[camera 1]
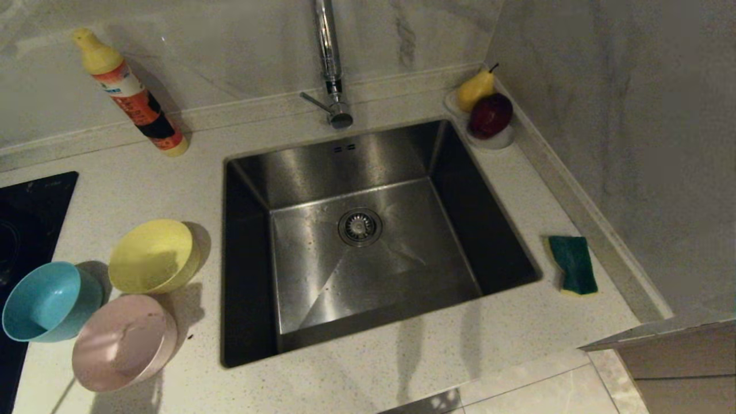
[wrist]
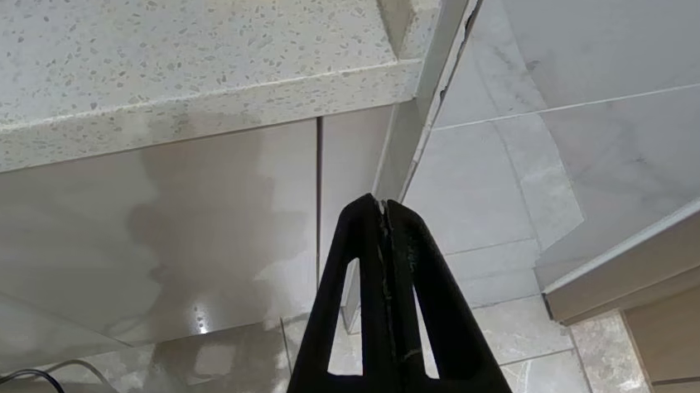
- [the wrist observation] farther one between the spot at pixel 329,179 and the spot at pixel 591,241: the spot at pixel 591,241
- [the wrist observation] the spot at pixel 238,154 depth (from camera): 36.9 centimetres
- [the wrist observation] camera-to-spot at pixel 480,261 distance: 70.3 centimetres
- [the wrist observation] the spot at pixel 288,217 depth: 49.5 centimetres
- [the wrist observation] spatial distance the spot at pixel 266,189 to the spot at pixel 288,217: 7.0 centimetres
